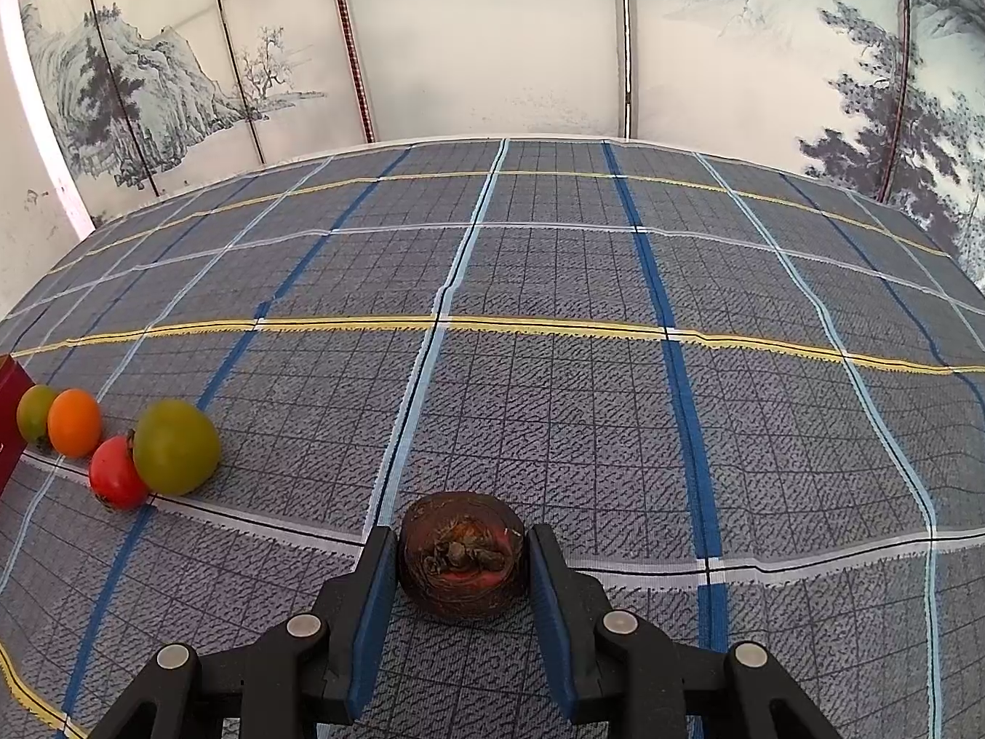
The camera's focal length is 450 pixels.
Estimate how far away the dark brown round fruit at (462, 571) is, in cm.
11.4
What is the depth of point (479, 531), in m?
0.107
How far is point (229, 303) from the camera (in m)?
0.243
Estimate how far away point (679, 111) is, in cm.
55.3
